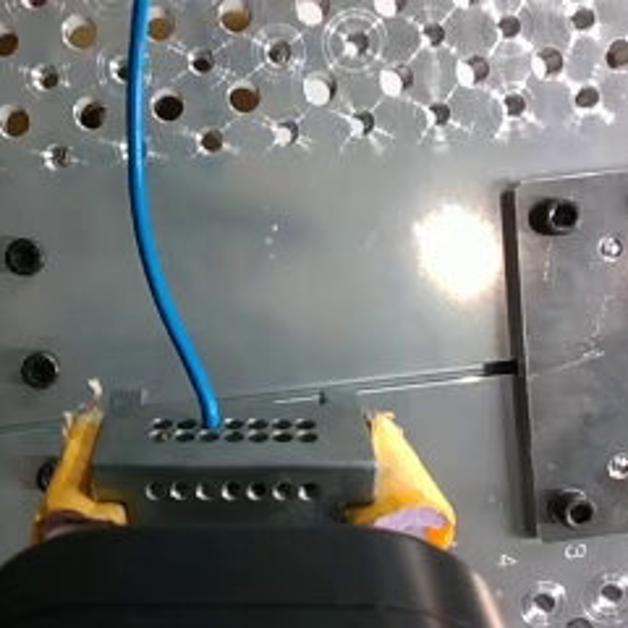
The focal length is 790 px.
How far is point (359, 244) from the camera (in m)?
0.212
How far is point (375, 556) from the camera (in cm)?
8.0
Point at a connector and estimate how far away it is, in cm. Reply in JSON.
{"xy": [234, 438], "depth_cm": 11.9}
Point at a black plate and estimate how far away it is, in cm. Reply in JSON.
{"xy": [608, 354], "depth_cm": 21.4}
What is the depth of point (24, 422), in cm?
21.4
